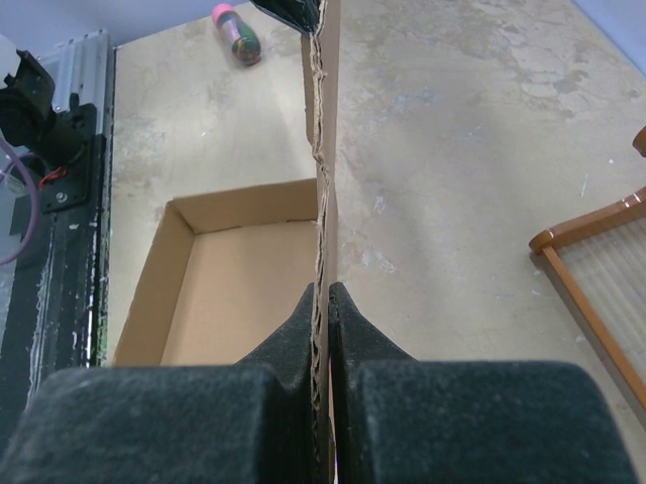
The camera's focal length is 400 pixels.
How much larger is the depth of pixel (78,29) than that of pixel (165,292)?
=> 29.6 centimetres
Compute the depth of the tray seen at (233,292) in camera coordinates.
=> 43.2 centimetres
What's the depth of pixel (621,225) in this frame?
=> 39.7 centimetres
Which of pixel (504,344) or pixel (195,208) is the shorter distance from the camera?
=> pixel (504,344)
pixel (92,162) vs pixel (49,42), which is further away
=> pixel (49,42)
